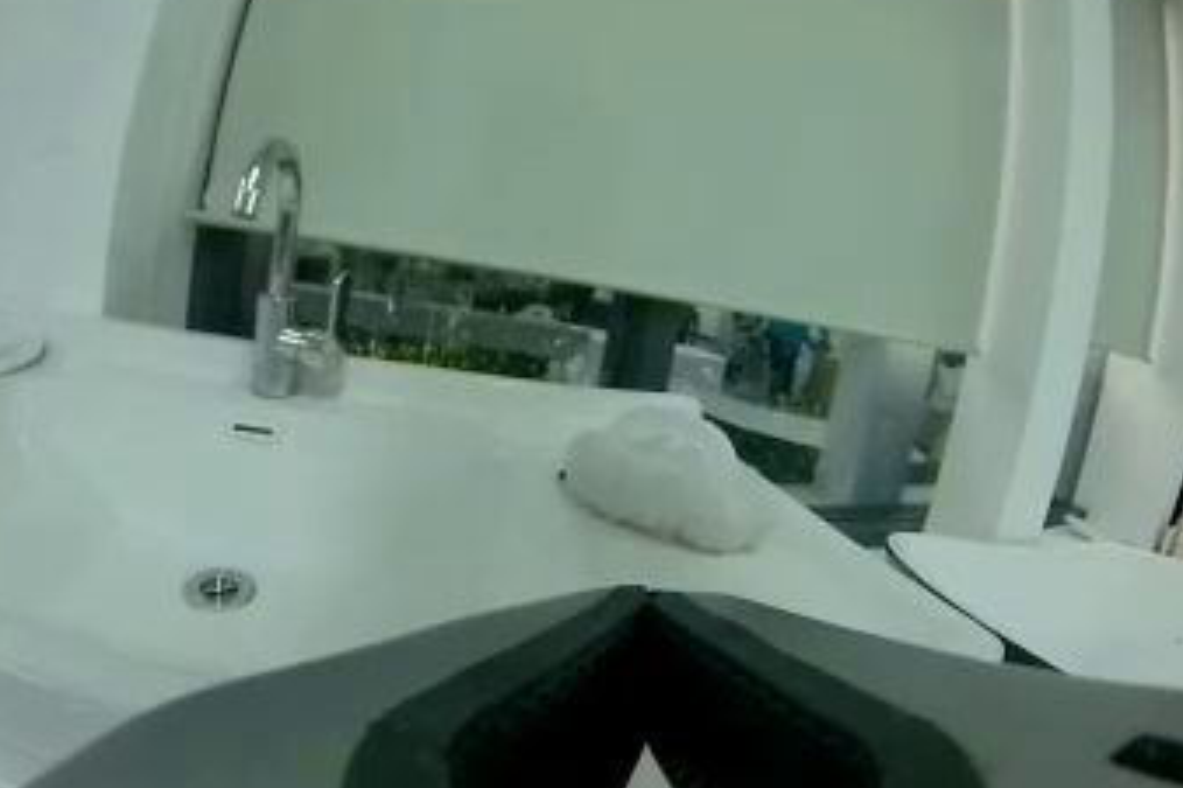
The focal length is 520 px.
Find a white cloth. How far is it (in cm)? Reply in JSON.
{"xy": [656, 471], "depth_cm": 40.3}
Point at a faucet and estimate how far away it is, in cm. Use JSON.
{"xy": [274, 285], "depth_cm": 47.4}
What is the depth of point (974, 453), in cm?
112.1
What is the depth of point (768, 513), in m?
0.421
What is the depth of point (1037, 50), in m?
1.047
